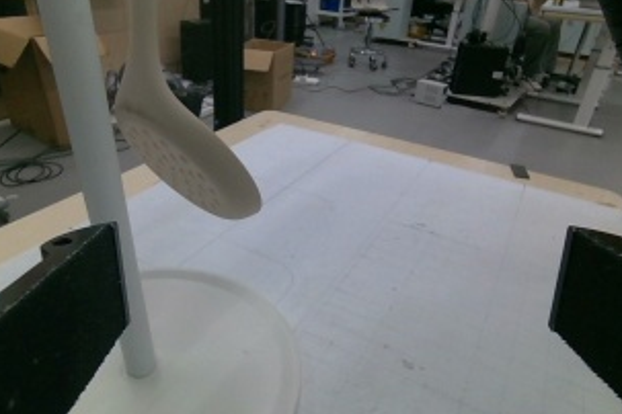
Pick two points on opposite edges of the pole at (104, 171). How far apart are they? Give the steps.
Actual size ≈ 1.8 cm
Edges: (80, 176), (120, 168)
Apparent size = √((120 - 80)² + (176 - 168)²) = 41 px
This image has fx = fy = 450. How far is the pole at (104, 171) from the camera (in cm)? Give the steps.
Distance from the camera = focal length × actual size / apparent size = 450 × 1.8 / 41 = 19.8 cm
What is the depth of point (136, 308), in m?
0.26
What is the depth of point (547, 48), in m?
3.38
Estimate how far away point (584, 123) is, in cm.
280.2
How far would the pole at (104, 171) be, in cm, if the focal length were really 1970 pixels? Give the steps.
Distance from the camera = focal length × actual size / apparent size = 1970 × 1.8 / 41 = 86.5 cm
